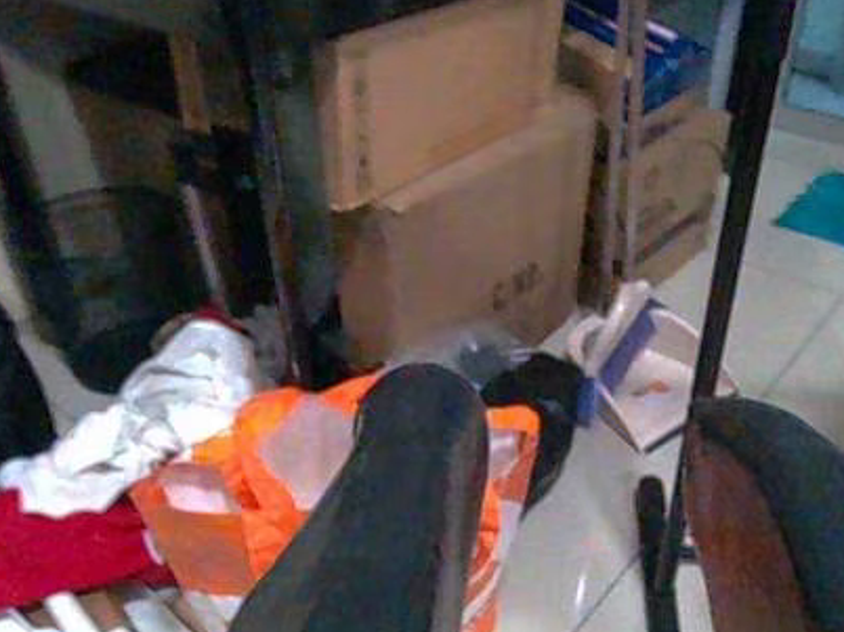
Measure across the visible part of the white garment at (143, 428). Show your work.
Physical size: about 30.2 cm
Opposite edges: (43, 513), (249, 340)
Size in the image = sqrt((249 - 43)^2 + (513 - 340)^2) = 269 px
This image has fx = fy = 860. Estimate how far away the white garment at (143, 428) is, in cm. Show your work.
Depth = focal length * physical size / size in the image = 860 * 30.2 / 269 = 96.6 cm
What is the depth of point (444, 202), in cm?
102.2
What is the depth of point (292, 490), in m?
0.830
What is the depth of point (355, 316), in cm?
106.3
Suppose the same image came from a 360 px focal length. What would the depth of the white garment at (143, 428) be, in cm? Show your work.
Depth = focal length * physical size / size in the image = 360 * 30.2 / 269 = 40.4 cm
